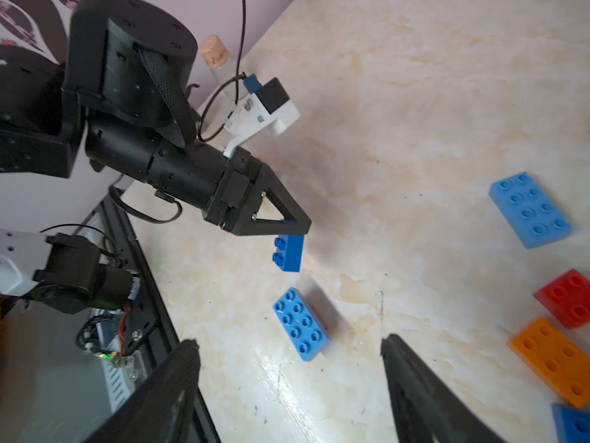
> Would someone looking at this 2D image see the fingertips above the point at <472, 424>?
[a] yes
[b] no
[a]
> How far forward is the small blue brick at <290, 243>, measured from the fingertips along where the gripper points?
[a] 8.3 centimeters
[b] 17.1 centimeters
[b]
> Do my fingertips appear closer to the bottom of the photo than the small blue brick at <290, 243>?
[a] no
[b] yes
[b]
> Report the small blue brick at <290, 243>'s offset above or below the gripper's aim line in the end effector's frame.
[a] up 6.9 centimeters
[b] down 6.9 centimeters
[b]
